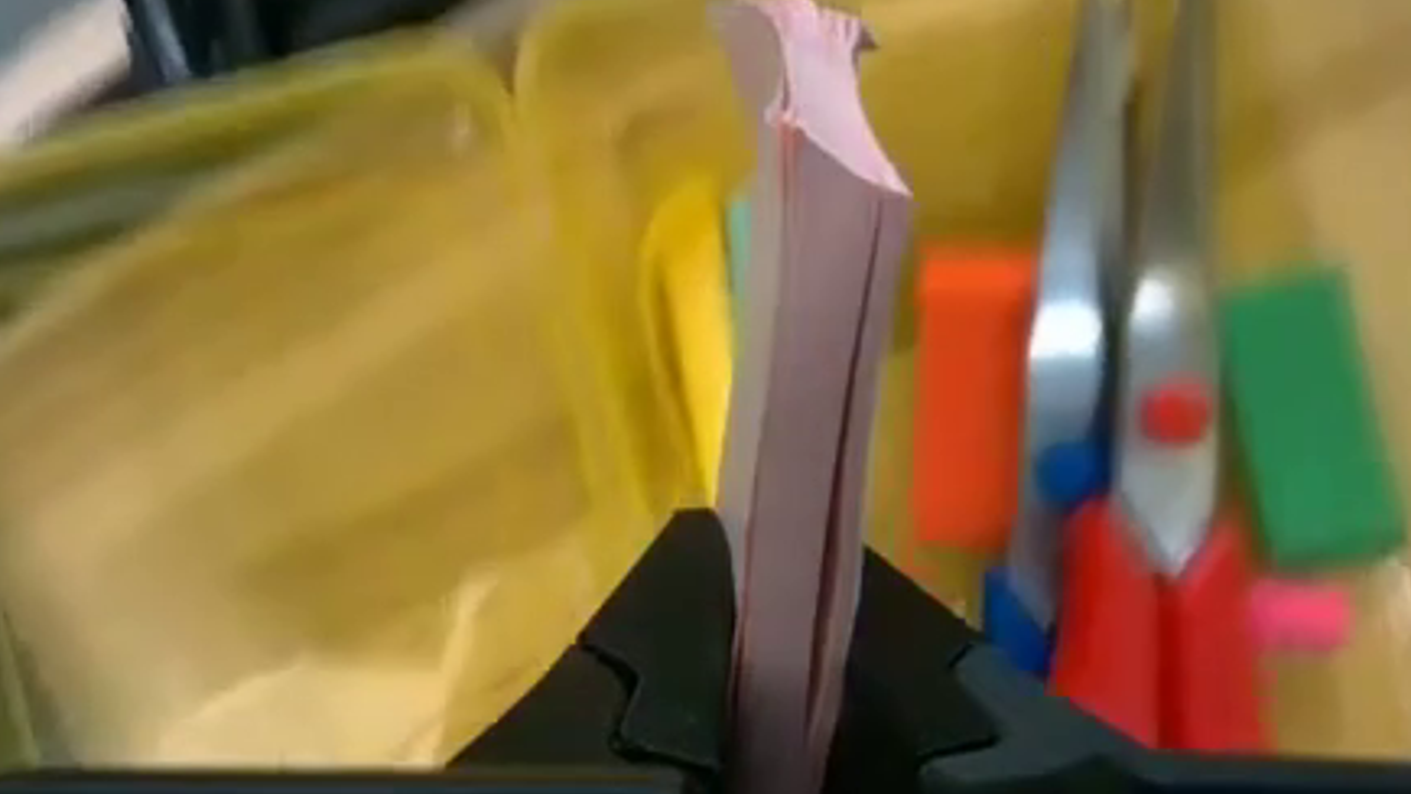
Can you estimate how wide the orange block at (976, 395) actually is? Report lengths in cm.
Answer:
Probably around 1.8 cm.
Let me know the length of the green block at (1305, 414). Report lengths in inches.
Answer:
I'd put the green block at (1305, 414) at 1.9 in.
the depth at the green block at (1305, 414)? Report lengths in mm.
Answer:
167 mm.
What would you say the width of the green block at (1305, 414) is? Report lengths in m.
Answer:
0.023 m
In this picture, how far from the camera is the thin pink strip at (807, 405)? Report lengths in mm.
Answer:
Roughly 70 mm.
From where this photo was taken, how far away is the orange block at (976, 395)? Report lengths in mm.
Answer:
It's roughly 175 mm from the lens.
